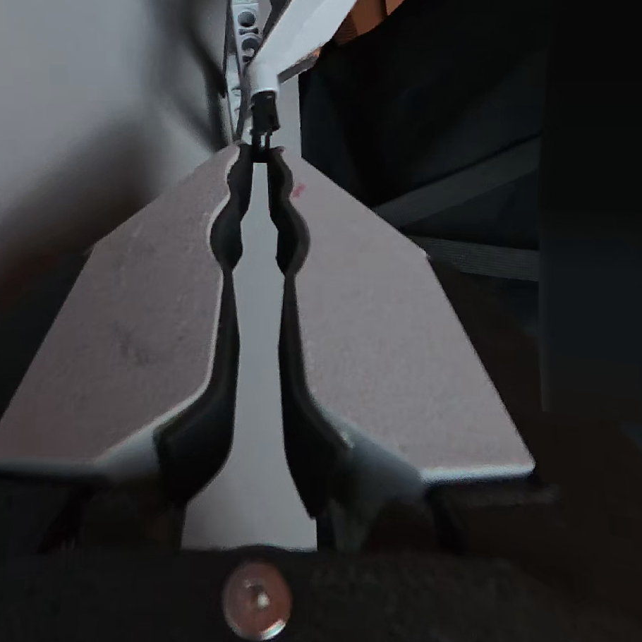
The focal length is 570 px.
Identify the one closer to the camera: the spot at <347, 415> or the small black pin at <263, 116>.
the spot at <347, 415>
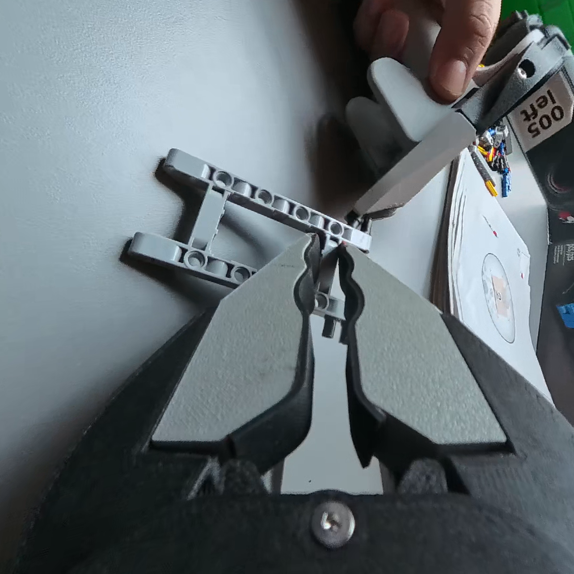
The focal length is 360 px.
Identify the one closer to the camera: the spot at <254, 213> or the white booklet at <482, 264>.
the spot at <254, 213>
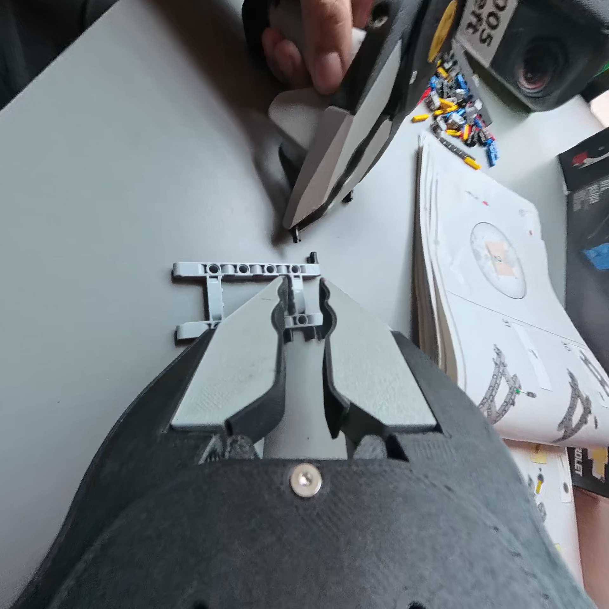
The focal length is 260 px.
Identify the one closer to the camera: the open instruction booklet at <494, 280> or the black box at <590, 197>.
the open instruction booklet
